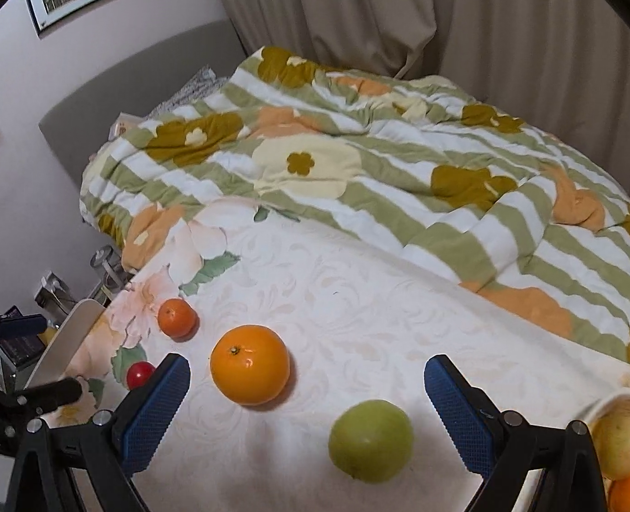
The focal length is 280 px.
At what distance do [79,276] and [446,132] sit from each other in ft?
5.29

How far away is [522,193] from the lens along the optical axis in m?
0.46

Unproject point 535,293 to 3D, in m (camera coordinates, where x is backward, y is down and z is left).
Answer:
(-0.371, 0.055, -0.379)

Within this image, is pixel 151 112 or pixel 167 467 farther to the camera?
pixel 151 112

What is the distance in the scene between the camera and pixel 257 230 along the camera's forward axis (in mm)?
303

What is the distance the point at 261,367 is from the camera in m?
0.17

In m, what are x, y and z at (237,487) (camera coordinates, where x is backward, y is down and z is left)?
(-0.151, 0.172, 0.057)

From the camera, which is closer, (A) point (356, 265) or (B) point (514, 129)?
(A) point (356, 265)

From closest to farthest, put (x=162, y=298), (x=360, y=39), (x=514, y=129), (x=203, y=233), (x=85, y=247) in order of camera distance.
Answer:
(x=162, y=298) < (x=203, y=233) < (x=514, y=129) < (x=360, y=39) < (x=85, y=247)

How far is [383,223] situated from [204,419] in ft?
1.44

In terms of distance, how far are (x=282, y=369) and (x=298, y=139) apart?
2.020 feet

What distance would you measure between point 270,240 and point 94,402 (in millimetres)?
267

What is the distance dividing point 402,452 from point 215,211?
319 millimetres

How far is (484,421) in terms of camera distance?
6.1 centimetres

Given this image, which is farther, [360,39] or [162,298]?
[360,39]

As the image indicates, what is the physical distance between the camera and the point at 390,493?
5.45 inches

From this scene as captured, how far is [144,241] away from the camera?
2.050 ft

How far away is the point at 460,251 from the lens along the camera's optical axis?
1.284ft

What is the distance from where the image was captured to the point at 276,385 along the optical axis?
0.568 feet

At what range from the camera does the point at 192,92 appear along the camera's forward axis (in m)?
1.02

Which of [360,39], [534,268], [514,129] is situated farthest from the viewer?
[360,39]

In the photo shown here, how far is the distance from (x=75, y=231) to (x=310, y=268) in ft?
4.18

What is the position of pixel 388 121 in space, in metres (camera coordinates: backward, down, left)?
(-0.705, -0.377, -0.205)
